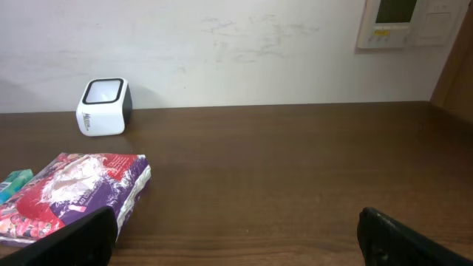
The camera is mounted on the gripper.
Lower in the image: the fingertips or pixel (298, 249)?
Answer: Pixel (298, 249) is lower in the image.
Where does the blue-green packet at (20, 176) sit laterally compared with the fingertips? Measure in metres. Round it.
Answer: Around 0.28 m to the left.
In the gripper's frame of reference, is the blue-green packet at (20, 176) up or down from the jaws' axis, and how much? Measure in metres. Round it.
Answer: It's 0.11 m down.
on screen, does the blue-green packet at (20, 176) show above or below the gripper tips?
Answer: In the shot, the blue-green packet at (20, 176) is above the gripper tips.
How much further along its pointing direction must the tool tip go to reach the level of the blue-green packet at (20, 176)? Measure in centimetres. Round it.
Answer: About 18 cm.
